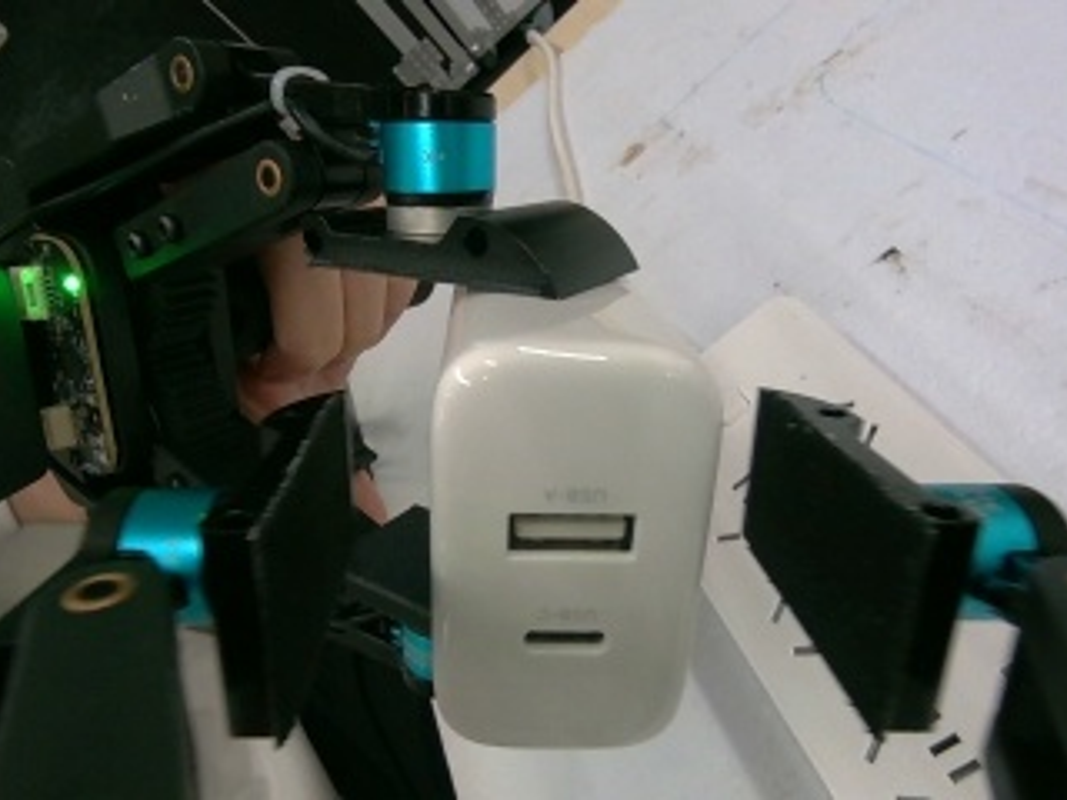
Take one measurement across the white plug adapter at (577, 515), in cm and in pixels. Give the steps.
Real size ~ 3.1 cm
Edges: (435, 515), (708, 515)
Size in pixels = 708 - 435 = 273 px
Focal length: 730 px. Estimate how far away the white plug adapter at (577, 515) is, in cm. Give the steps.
Distance = focal length * real size / size in pixels = 730 * 3.1 / 273 = 8.3 cm
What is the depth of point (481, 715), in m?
0.089
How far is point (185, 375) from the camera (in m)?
0.149
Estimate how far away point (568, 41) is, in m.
0.505
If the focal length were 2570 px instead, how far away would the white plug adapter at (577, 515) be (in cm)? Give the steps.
Distance = focal length * real size / size in pixels = 2570 * 3.1 / 273 = 29.2 cm
